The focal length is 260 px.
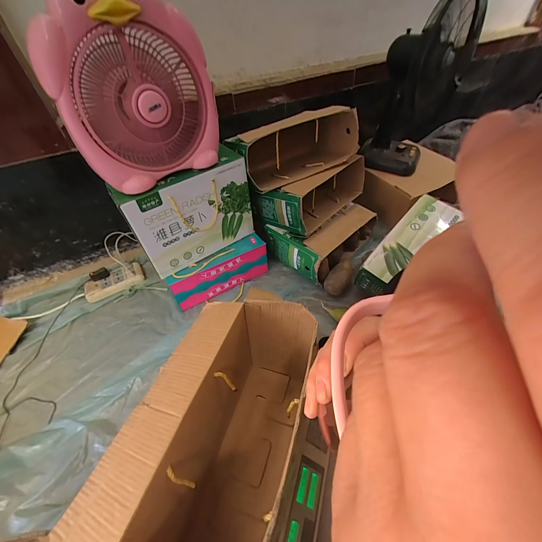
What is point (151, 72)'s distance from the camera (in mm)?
650

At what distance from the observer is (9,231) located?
2.714 feet

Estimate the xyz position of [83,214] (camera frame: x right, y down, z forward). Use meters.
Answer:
(-0.640, -0.193, 0.897)

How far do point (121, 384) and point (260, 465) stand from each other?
0.444 m

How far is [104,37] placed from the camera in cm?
56.1

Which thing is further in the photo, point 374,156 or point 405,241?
point 374,156

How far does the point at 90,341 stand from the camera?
0.827 meters

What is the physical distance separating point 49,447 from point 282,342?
62.8 centimetres

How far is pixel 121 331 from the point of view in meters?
0.845

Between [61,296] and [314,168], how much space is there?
3.323 feet

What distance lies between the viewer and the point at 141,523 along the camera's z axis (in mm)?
282

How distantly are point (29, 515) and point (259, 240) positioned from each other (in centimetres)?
83.6

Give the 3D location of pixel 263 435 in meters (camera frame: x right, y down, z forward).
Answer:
(-0.016, 0.338, 0.540)

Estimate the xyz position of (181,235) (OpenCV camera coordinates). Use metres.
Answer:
(-0.259, -0.102, 0.760)

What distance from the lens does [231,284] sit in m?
0.934

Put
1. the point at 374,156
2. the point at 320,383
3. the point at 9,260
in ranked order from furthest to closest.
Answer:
the point at 374,156, the point at 9,260, the point at 320,383

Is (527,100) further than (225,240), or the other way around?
(527,100)

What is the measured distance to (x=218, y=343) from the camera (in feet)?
1.291

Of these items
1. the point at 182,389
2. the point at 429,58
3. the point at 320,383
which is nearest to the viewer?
the point at 320,383

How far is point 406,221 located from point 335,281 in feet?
0.935

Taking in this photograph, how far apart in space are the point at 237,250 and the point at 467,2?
3.234ft

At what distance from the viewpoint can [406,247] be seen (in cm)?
77.1

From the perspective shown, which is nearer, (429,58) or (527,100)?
(429,58)
